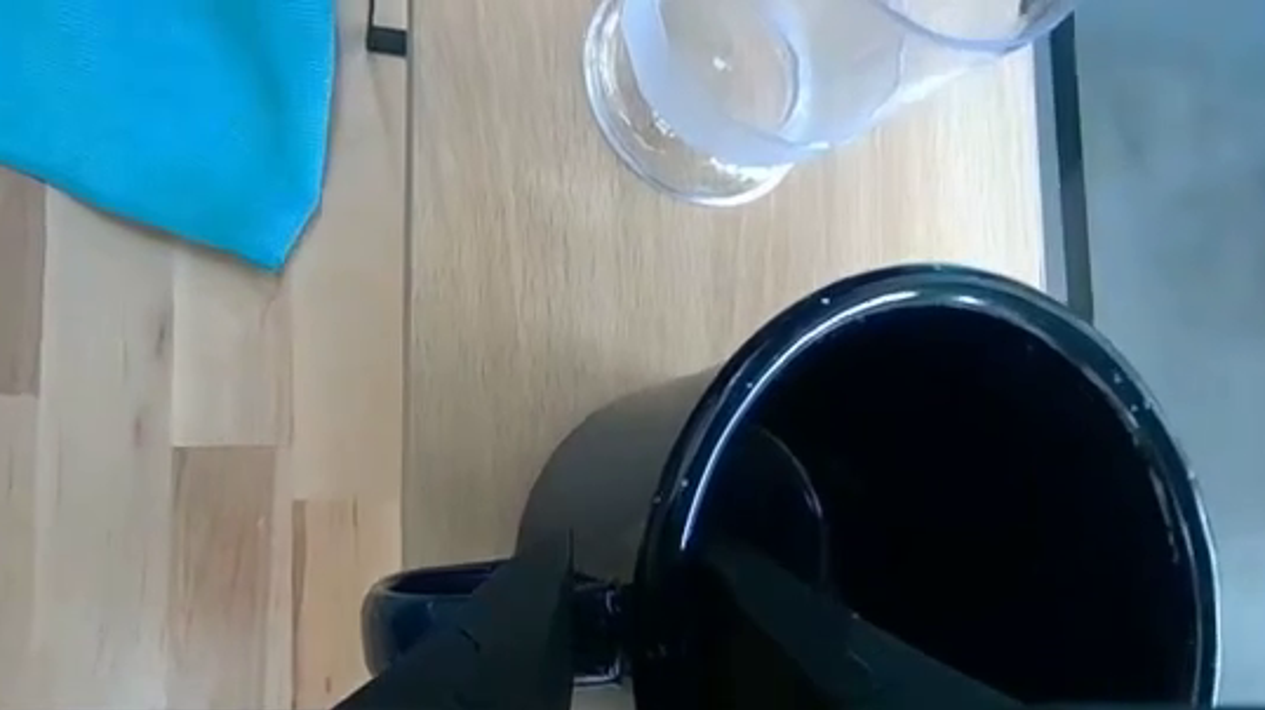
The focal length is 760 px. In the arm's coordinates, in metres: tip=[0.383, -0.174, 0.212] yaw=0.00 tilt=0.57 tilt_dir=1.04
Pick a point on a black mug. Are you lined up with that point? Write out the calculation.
Black mug: pixel (946, 541)
Spot straight below the gripper: (636, 554)
Gap right in the image ≈ 0.078 m
Gap up in the image ≈ 0.000 m
Image right, in the arm's axes = (cos(yaw), sin(yaw)) = (cos(0.00), sin(0.00)) = (1.000, 0.000)
Image up, in the arm's axes = (-sin(yaw), cos(yaw)) = (0.000, 1.000)
Move = gap right * image right + gap up * image up = 0.078 * (1.000, 0.000) + 0.000 * (0.000, 1.000) = (0.078, 0.000) m
Target = tip + move = (0.383, -0.174) + (0.078, 0.000) = (0.461, -0.174) m
Length of the move = sqrt(0.078^2 + 0.000^2) = 0.078 m
Lined up (within 0.02 m)? 0.078 >= 0.02, so no
